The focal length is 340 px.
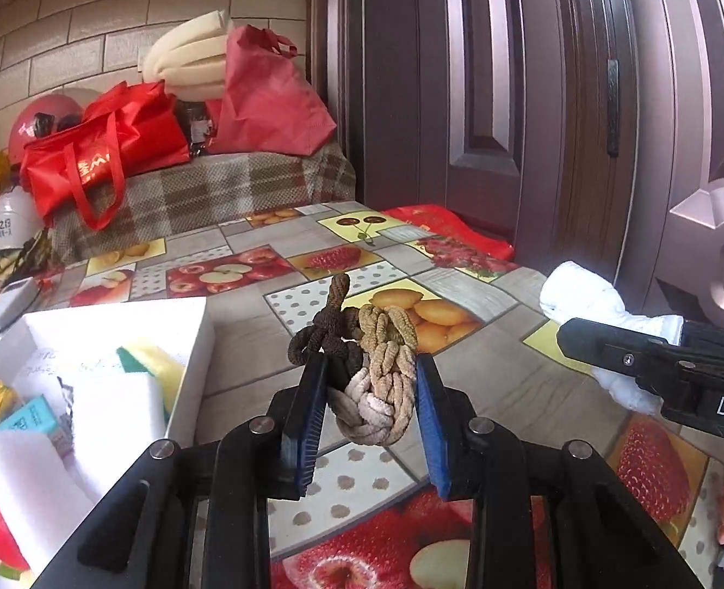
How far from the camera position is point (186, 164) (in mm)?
641

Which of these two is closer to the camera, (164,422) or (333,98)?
(164,422)

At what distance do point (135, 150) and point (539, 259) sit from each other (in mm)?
859

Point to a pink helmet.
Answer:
[41, 118]

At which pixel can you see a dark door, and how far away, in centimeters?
(536, 90), 50.1 centimeters

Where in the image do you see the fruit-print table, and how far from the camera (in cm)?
(481, 373), 24.2 cm

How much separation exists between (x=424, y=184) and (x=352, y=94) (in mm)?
314

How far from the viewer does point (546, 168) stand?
547 mm

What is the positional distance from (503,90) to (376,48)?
334 millimetres

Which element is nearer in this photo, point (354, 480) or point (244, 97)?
point (354, 480)

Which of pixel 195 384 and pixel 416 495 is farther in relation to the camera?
pixel 195 384

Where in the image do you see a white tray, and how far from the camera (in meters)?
(198, 341), 0.225 meters

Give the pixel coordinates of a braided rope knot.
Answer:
[372, 363]

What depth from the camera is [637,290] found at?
0.45 meters

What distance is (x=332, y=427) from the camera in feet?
0.66

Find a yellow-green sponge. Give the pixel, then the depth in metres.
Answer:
(154,363), 0.185 metres

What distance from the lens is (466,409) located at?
88mm

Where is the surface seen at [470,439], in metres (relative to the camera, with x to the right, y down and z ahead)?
(0.027, 0.036, 0.075)

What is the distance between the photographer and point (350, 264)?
0.42 metres

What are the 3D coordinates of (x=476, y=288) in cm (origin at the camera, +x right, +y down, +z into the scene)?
(12.5, -0.6, 35.3)

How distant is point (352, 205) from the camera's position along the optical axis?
0.66 meters

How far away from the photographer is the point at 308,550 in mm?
127

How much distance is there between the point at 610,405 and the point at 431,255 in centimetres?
29.7
